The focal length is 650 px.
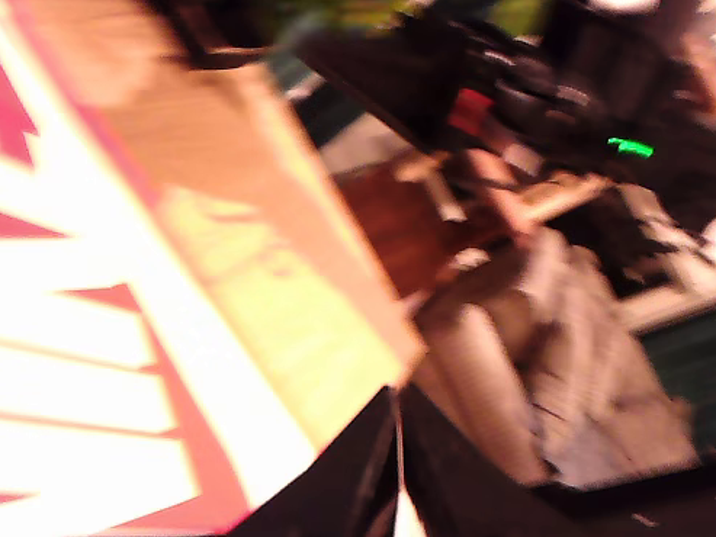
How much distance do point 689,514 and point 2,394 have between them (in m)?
0.469

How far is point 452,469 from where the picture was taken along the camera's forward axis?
0.310 ft

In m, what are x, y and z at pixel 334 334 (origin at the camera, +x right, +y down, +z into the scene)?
(-0.023, 0.066, 0.656)

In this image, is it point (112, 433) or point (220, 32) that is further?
point (220, 32)

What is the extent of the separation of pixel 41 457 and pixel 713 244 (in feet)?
1.159

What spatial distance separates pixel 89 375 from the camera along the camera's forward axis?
0.924ft

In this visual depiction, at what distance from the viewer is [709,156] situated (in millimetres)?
354

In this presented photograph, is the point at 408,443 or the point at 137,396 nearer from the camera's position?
the point at 408,443

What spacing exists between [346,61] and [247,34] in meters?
0.433

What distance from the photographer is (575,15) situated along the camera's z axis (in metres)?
0.339

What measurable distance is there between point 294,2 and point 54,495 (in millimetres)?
603

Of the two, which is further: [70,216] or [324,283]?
[324,283]

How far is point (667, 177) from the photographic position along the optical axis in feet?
1.189

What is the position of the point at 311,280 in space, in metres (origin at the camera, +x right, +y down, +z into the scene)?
(-0.047, 0.012, 0.665)

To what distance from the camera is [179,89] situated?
620mm

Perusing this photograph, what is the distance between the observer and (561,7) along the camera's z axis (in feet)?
1.130

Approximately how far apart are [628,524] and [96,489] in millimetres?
407

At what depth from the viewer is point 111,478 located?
0.880 ft

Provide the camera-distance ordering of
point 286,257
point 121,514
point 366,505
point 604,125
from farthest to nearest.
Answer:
point 286,257 > point 604,125 > point 121,514 > point 366,505

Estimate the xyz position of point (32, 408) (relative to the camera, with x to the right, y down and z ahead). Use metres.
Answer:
(-0.122, 0.053, 0.254)

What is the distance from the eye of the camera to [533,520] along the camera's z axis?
81mm

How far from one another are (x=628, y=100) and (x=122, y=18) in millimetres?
450

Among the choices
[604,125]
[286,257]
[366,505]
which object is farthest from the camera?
[286,257]
